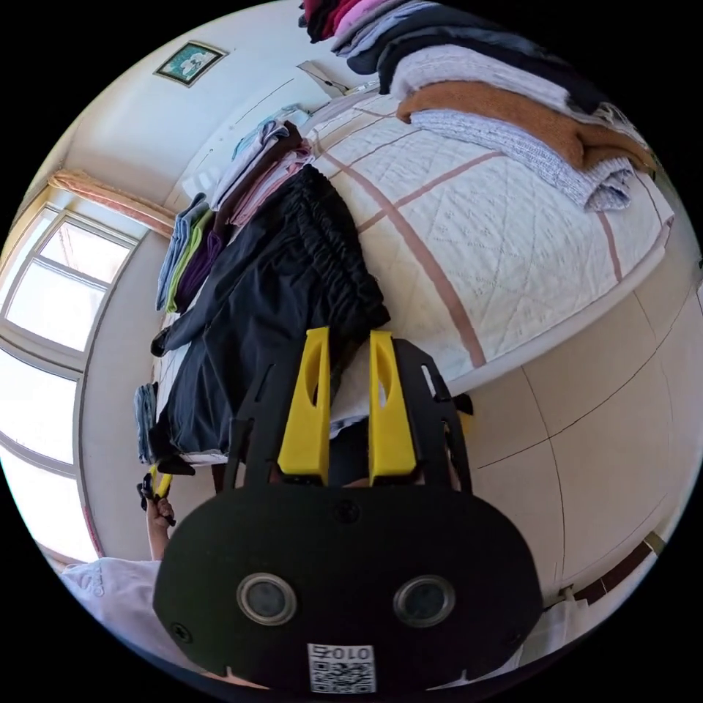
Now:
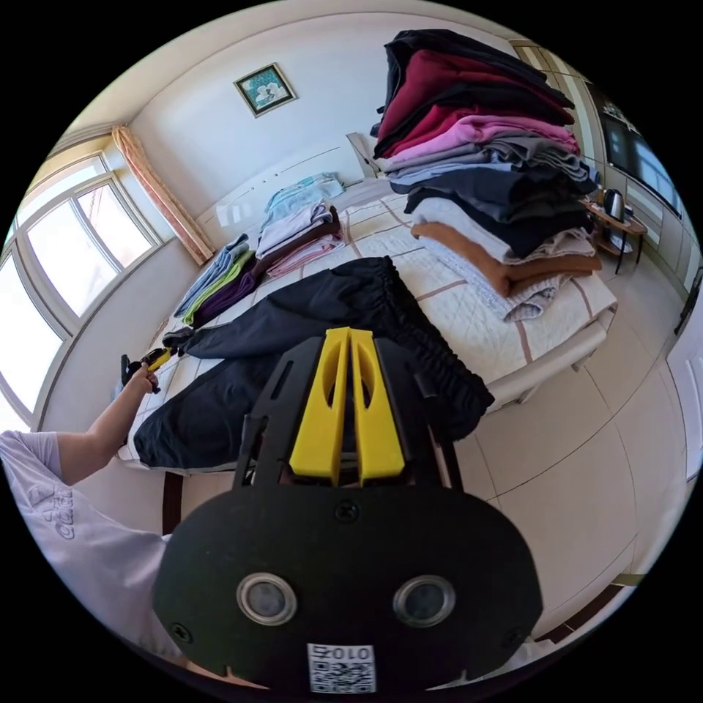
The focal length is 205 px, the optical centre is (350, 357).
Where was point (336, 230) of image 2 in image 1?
[297, 143]
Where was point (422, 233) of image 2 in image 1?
[413, 109]
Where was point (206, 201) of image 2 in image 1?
[168, 183]
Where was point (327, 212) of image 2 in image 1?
[280, 127]
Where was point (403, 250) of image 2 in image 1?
[392, 138]
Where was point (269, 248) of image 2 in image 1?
[224, 194]
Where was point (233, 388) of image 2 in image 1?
[212, 377]
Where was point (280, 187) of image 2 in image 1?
[240, 137]
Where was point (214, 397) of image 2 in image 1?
[200, 391]
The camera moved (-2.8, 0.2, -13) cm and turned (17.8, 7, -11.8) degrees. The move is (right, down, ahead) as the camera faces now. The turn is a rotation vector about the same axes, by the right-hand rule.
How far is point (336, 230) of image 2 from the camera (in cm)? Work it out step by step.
Same point in image 1: (297, 143)
Lens distortion: too large to triangulate
Depth by eye ≈ 53.1 cm
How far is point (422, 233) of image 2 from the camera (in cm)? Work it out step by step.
Same point in image 1: (413, 109)
Lens distortion: too large to triangulate
Depth by eye ≈ 39.0 cm
